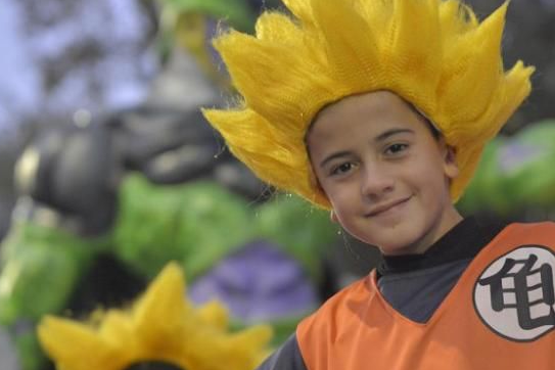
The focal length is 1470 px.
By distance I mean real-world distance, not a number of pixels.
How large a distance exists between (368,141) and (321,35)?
0.17m

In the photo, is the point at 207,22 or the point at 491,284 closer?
the point at 491,284

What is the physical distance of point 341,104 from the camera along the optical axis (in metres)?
2.21

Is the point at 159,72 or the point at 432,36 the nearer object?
the point at 432,36

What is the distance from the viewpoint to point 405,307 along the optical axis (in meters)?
2.14

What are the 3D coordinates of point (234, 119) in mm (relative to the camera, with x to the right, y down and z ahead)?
(-69, -107, 2395)

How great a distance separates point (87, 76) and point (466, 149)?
422 inches

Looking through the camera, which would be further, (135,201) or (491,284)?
(135,201)

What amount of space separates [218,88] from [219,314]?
2.31 metres

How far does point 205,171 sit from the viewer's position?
18.3 ft

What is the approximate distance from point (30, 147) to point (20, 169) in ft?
0.30

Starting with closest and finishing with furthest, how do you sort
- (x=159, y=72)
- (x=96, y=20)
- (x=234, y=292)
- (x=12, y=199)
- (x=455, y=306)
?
(x=455, y=306)
(x=234, y=292)
(x=159, y=72)
(x=96, y=20)
(x=12, y=199)

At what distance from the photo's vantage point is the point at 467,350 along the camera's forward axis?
6.65 feet

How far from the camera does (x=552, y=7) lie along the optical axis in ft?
32.4

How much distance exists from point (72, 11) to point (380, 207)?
10.4 metres

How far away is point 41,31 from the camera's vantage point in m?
12.6

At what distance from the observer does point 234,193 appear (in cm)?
552

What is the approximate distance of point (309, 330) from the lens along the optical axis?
2.25 metres

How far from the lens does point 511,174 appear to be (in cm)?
563

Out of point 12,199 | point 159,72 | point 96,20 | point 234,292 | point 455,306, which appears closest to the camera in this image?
point 455,306

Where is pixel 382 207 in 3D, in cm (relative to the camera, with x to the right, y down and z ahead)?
(16, 3, 217)

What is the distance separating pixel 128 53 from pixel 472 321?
35.0 ft

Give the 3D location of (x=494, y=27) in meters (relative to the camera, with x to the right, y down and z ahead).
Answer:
(0.32, -0.24, 2.21)
